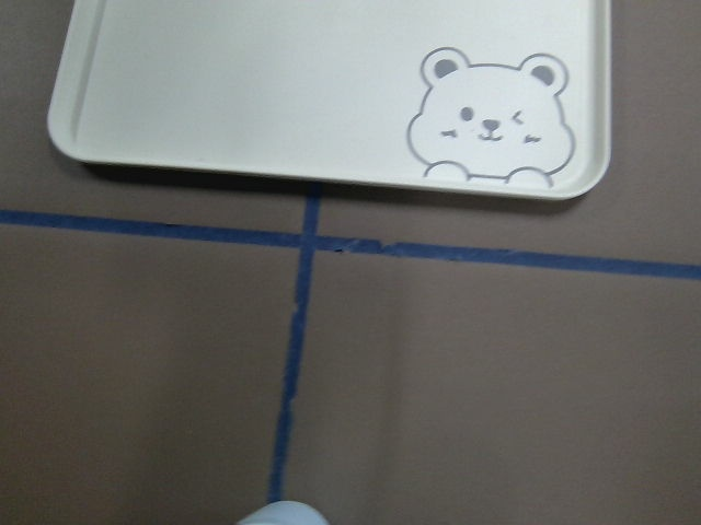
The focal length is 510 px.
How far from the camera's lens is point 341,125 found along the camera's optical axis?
1.160 feet

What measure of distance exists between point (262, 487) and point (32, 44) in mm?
359

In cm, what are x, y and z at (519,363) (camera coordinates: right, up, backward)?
(10.6, -6.5, -32.0)

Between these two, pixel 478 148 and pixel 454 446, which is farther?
pixel 478 148

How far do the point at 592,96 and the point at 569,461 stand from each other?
243mm

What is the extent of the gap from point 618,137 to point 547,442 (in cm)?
21.0

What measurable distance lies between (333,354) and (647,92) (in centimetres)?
28.4

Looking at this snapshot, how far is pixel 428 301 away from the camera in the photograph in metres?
0.329

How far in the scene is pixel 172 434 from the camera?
317 millimetres

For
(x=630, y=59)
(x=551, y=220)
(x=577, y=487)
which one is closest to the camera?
(x=577, y=487)

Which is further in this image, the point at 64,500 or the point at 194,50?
the point at 194,50

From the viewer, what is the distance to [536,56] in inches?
14.20

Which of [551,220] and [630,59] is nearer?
[551,220]

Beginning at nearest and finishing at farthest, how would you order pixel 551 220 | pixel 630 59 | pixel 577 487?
pixel 577 487
pixel 551 220
pixel 630 59

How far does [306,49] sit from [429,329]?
219 mm

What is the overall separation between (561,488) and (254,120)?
31.0 cm

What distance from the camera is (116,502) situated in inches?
12.22

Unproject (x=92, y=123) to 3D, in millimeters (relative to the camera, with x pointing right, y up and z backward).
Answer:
(-184, 98, -359)

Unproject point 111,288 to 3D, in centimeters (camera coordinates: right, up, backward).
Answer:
(-16.0, -1.8, -33.7)

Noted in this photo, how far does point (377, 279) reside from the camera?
0.333m

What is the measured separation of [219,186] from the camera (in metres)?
0.349

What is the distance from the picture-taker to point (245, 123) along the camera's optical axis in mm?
356

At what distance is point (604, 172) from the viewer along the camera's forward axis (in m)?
0.331
